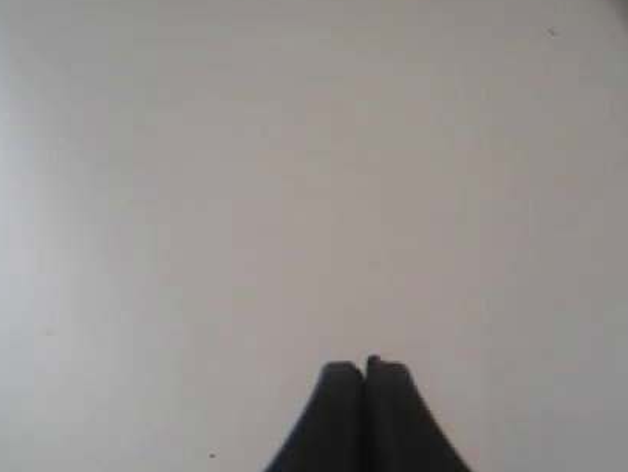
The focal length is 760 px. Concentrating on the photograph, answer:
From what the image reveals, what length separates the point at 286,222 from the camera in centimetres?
31.0

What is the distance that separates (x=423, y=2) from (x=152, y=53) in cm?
15.1

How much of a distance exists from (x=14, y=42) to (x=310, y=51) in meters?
0.167

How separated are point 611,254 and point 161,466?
0.577ft

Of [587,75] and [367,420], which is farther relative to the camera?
[587,75]

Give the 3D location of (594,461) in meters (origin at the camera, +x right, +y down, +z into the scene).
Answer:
(0.084, 0.067, 0.227)

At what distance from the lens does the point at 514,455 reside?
0.758 feet

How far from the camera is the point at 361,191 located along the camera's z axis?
1.046 feet

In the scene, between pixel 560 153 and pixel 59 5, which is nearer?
pixel 560 153

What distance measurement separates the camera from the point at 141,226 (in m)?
0.318

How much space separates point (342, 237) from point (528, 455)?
4.35 inches

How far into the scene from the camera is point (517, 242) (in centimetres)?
29.1

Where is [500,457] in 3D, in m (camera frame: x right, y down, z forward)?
(0.057, 0.067, 0.231)

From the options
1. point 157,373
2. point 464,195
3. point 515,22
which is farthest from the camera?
point 515,22

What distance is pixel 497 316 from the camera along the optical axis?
268 mm

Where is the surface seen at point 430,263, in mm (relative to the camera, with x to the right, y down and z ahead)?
(44, 11, 287)

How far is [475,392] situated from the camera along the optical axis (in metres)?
0.248

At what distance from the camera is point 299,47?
0.401 metres

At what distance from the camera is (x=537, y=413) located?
0.240 meters

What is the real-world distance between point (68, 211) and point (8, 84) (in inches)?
4.42

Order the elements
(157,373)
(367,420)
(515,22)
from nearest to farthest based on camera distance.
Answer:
(367,420) → (157,373) → (515,22)

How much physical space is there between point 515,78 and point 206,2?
188mm
